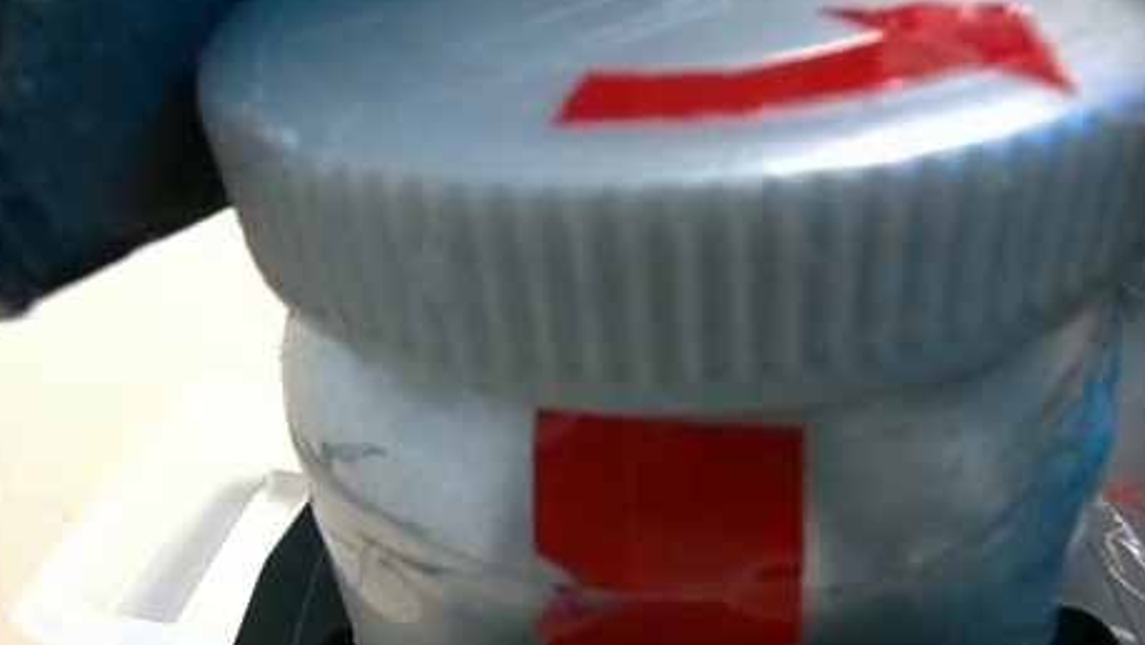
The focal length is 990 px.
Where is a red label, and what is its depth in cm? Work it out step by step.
Location: (671, 518)
Edges: (571, 576), (798, 576)
Span in pixels = 798 − 571 = 227 px
True span ≈ 1.4 cm
Distance from the camera = focal length × true span / span in pixels = 990 × 1.4 / 227 = 6.1 cm
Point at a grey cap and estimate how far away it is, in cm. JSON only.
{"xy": [766, 118], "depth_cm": 4.8}
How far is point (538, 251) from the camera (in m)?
0.048
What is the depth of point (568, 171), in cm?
4.7
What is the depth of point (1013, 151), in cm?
4.7
